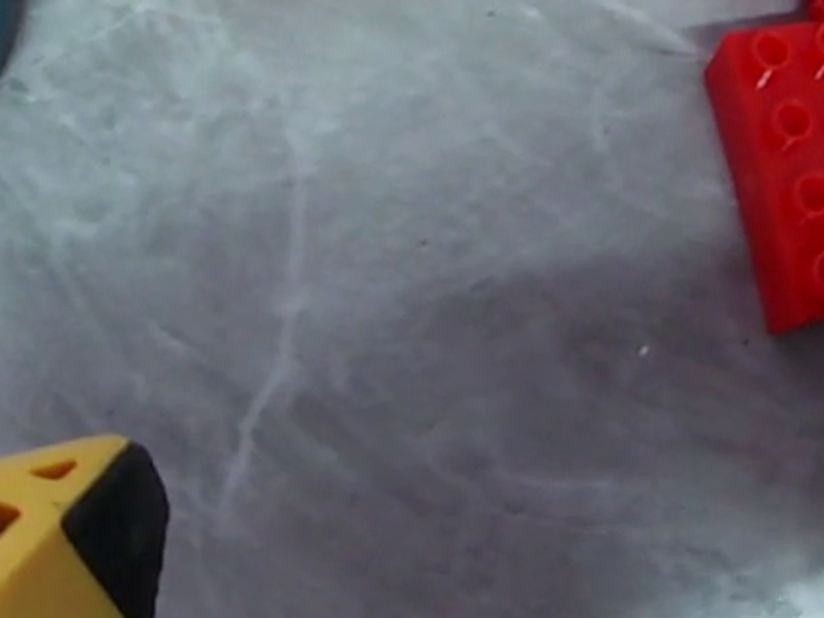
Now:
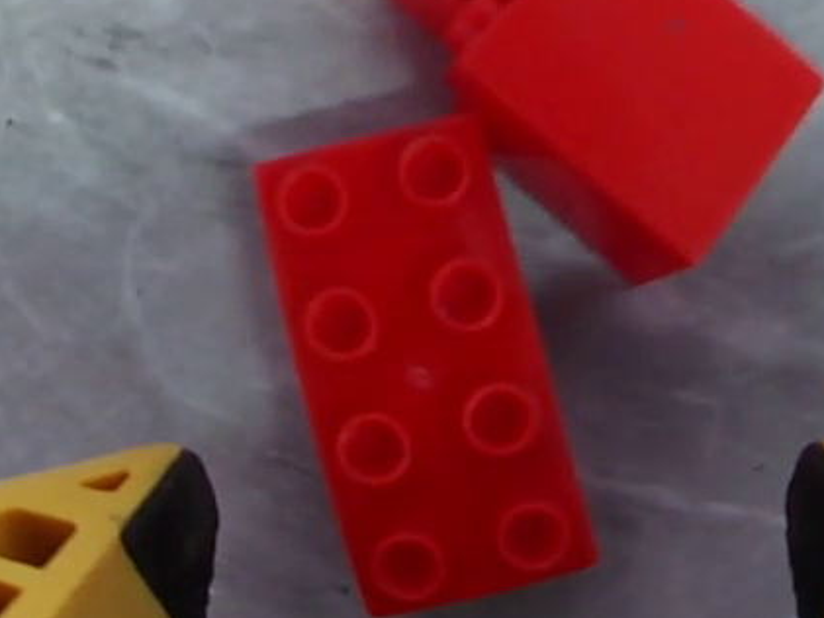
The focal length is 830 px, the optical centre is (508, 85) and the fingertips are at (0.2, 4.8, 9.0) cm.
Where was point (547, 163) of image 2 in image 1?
out of view
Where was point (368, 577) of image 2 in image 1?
[808, 280]
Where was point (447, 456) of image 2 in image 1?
out of view
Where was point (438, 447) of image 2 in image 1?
out of view
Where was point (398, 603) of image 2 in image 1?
out of view
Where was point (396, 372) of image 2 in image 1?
[823, 150]
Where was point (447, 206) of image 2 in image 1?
out of view
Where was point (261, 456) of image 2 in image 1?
[693, 242]
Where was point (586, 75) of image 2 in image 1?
out of view
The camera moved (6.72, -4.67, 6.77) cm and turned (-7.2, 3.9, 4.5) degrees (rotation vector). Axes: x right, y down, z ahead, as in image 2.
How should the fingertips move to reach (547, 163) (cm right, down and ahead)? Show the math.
Same point in image 1: out of view, so can't triangulate
Estimated depth ~ 10.4 cm
Right of the camera = (x - centre x) * depth / focal length = (547 - 508) * 10.4 / 830 = 0.5 cm
Down from the camera = (y - centre y) * depth / focal length = (163 - 85) * 10.4 / 830 = 1.0 cm
Offset = (right, down, depth) - fingertips = (0.5, 1.0, 10.4) - (0.2, 4.8, 9.0) = (0.3, -3.8, 1.4) cm
Would closing now pinch that exact spot? no
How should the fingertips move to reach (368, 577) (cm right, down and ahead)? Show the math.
Same point in image 1: (808, 280)
Lens distortion: too large to triangulate
Estimated depth ~ 8.9 cm
Right of the camera ~ -1.8 cm
Down from the camera ~ 6.2 cm
Offset = (right, down, depth) - fingertips = (-1.8, 6.2, 8.9) - (0.2, 4.8, 9.0) = (-2.0, 1.4, -0.1) cm
Would closing now pinch that exact spot? maybe
